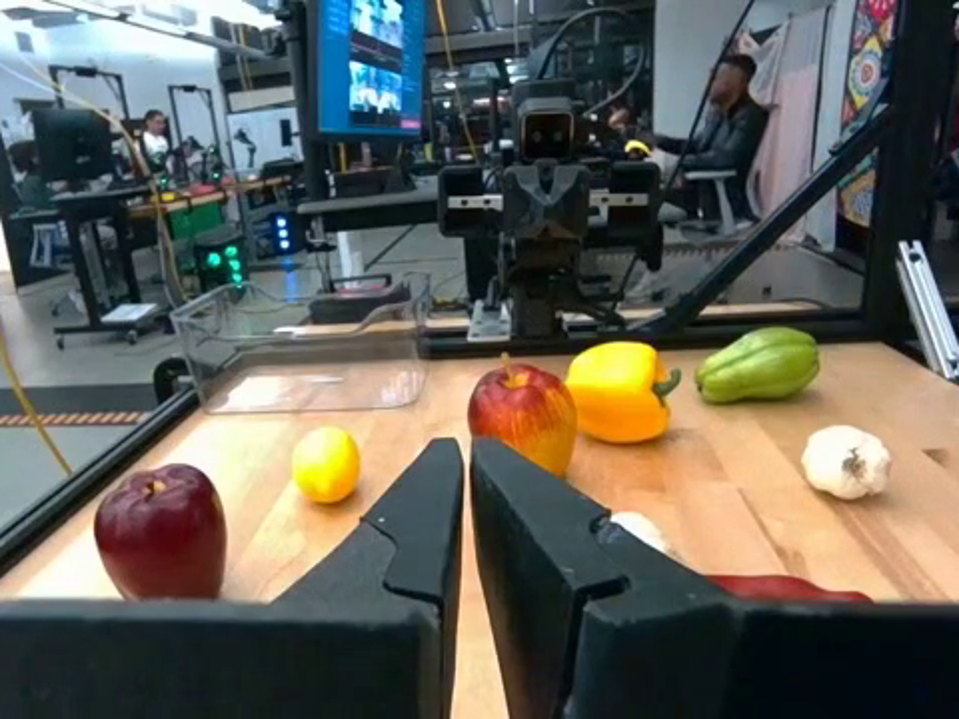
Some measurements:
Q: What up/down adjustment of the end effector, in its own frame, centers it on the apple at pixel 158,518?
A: 13.8 cm down
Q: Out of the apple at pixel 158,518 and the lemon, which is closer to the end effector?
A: the apple
